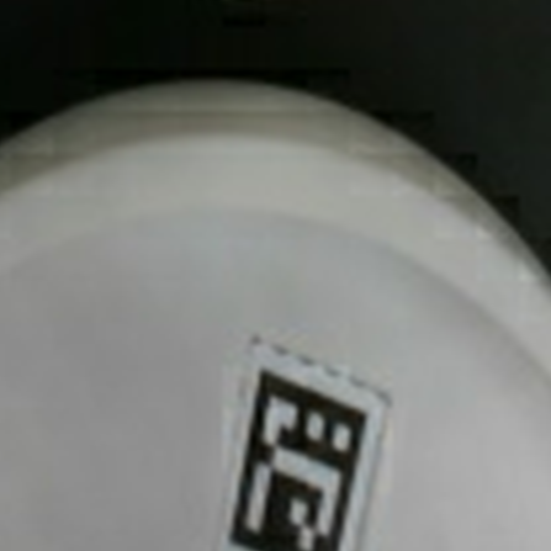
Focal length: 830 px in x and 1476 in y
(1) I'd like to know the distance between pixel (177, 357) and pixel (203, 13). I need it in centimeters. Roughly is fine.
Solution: Just about 3 cm.
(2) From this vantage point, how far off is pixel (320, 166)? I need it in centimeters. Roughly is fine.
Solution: Pixel (320, 166) sits about 14 cm away.
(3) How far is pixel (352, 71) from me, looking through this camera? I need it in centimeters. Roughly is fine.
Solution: Somewhere near 14 cm.
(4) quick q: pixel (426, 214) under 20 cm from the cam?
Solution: Yes.
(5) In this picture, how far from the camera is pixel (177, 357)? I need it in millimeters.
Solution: Roughly 147 mm.
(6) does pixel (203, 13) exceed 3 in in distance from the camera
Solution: Yes.
